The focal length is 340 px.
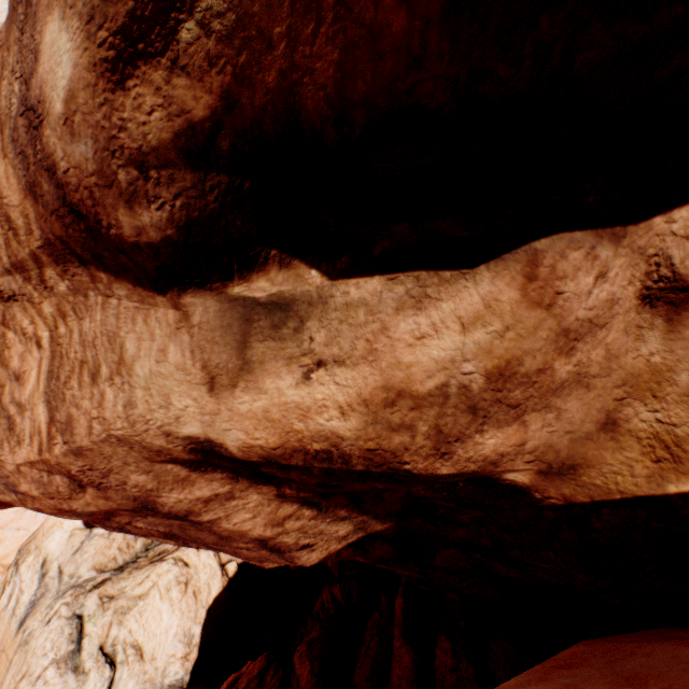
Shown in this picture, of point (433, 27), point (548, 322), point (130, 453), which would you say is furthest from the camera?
point (130, 453)

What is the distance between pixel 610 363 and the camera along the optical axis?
2.75 m

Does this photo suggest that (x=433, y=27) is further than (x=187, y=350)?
No

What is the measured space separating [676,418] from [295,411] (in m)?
2.99

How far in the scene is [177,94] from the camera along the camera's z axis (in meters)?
2.06

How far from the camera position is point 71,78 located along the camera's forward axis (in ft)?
7.30

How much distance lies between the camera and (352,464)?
9.53ft

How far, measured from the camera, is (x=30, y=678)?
958 centimetres

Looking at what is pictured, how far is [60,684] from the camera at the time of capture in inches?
378

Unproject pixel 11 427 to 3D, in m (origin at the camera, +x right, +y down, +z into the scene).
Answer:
(-3.76, 0.94, 3.88)

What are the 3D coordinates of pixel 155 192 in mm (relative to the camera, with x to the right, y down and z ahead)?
(-1340, -1080, 2443)

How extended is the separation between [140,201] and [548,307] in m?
3.04

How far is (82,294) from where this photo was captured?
350 cm

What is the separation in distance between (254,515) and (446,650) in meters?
6.16

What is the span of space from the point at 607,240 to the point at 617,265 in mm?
207

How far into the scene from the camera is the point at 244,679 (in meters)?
8.98

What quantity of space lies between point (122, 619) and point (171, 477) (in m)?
11.6

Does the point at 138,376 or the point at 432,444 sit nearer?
the point at 432,444

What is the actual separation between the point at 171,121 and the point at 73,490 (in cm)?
421

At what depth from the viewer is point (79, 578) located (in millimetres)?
11688

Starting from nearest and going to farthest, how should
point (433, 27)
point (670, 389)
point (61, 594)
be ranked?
point (433, 27) → point (670, 389) → point (61, 594)

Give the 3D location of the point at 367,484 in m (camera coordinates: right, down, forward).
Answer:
(0.23, 1.37, 3.35)

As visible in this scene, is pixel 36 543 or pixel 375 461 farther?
pixel 36 543
